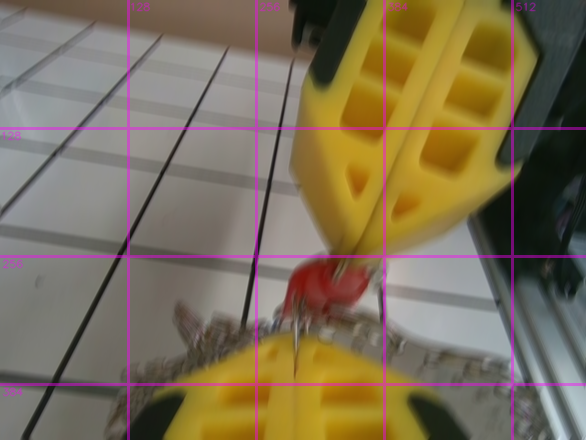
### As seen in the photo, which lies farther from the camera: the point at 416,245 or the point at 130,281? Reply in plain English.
The point at 130,281 is the farther one.

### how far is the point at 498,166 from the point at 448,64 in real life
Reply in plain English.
~2.5 cm

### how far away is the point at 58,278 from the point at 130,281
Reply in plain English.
About 4.8 cm, straight-line.

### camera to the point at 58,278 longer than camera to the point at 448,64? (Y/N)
Y

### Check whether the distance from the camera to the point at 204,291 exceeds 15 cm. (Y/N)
Y

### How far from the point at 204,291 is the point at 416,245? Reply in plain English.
Around 19.7 cm, point to point.

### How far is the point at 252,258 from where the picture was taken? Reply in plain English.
28.7 cm from the camera.

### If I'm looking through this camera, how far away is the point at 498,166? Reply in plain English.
The depth is 7.7 cm.

